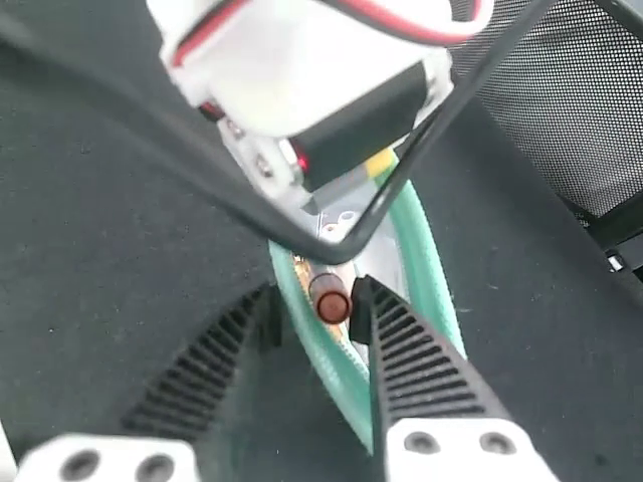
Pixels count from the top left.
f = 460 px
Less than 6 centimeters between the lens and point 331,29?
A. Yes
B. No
B
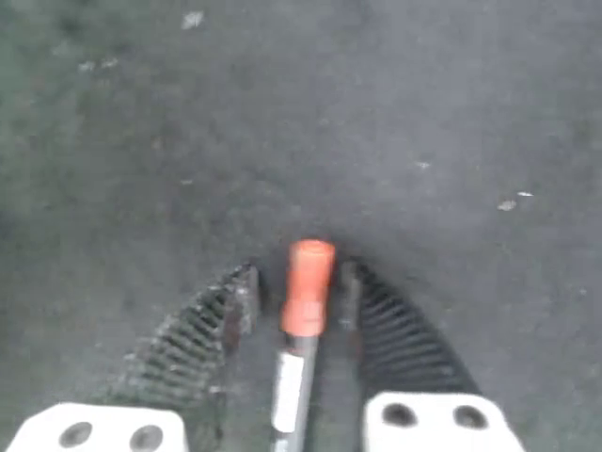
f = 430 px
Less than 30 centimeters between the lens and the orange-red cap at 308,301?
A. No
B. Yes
B
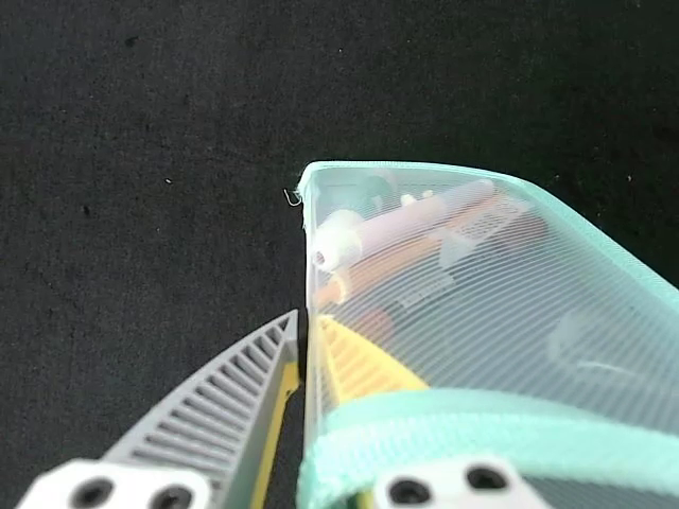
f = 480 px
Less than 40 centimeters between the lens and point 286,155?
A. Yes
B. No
A
